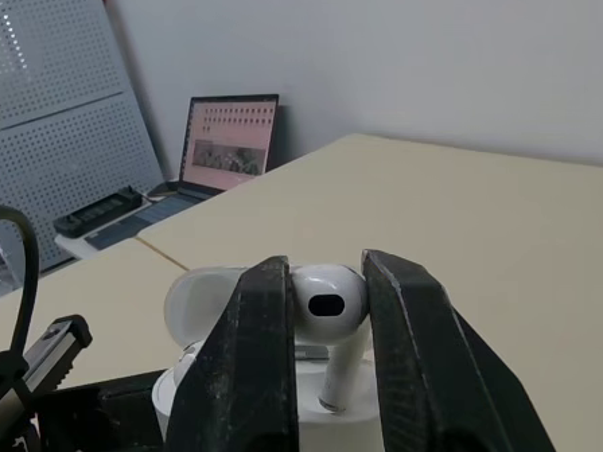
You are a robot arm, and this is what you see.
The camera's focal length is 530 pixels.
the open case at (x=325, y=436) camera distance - 10.2 centimetres.
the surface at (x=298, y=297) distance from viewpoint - 9.4 centimetres.
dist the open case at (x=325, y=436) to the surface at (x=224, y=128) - 98.3 centimetres.
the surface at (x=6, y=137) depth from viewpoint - 110.8 centimetres.
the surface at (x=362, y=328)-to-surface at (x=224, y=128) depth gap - 94.6 centimetres.
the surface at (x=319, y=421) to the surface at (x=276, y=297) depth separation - 2.5 centimetres.
